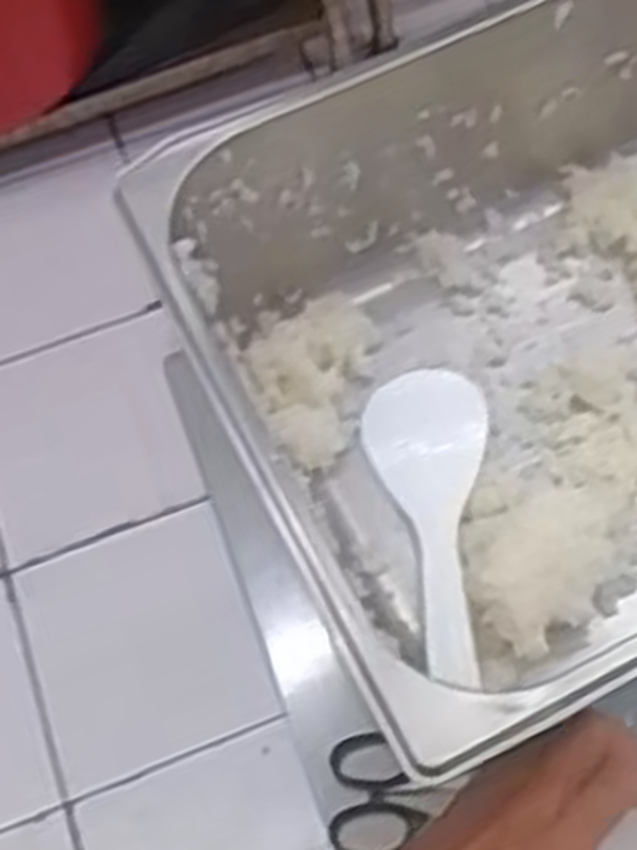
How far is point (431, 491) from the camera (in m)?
0.643
